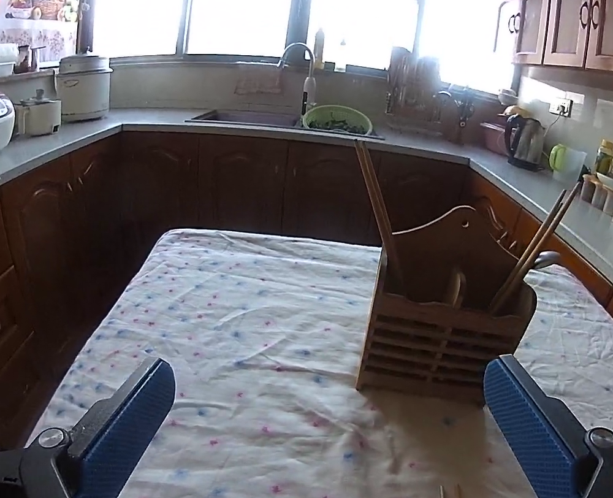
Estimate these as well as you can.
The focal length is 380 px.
Relative to the camera, point (158, 187) sits at a depth of 1.5 meters.
In camera coordinates, point (229, 263) has a depth of 0.6 meters.
In camera coordinates, point (347, 75) has a depth of 1.8 meters.
The direct distance between point (158, 187) and point (498, 59) works out to 1.8 meters.
